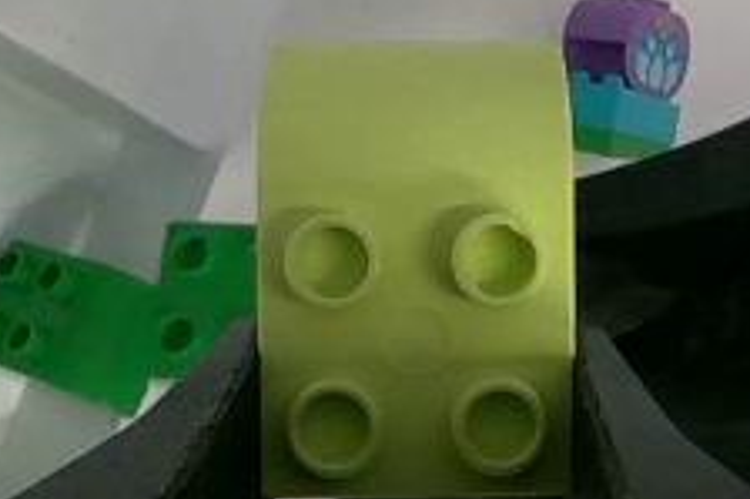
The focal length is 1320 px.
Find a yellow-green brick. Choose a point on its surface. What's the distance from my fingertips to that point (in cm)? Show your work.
Where the fingertips would meet: pixel (425, 342), depth ≈ 14.9 cm
Yellow-green brick: pixel (420, 286), depth ≈ 12.8 cm
Forward = object depth - fingertip depth = 12.8 - 14.9 = -2.1 cm
Right of the fingertips ≈ 0.0 cm
Down from the fingertips ≈ -0.8 cm
Total distance = sqrt(forward^2 + right^2 + down^2) = sqrt((-2.1)^2 + 0.0^2 + (-0.8)^2) = 2.2 cm
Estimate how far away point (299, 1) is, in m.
0.421
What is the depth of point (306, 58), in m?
0.134
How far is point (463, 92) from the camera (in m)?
0.131
